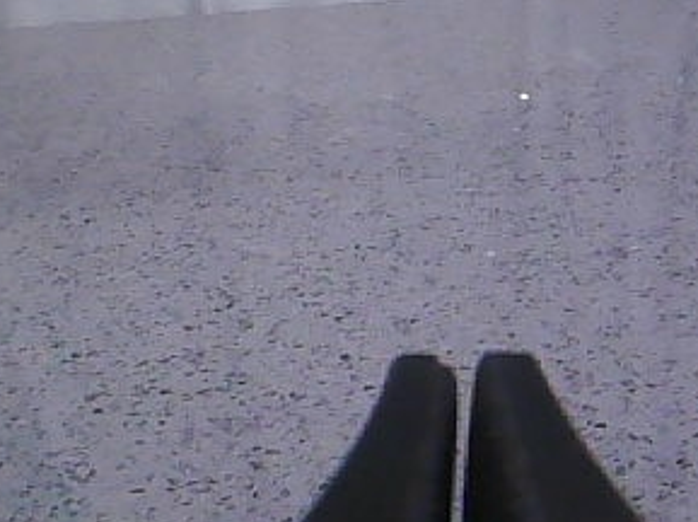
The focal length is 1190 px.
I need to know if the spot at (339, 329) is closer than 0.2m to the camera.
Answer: no
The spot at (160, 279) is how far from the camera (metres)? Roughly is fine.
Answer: 0.40m
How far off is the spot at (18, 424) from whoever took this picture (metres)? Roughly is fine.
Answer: 0.33m
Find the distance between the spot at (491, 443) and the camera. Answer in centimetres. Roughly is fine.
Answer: 10cm
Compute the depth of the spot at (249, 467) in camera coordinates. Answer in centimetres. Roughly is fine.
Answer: 30cm
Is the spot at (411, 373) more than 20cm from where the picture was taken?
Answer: no
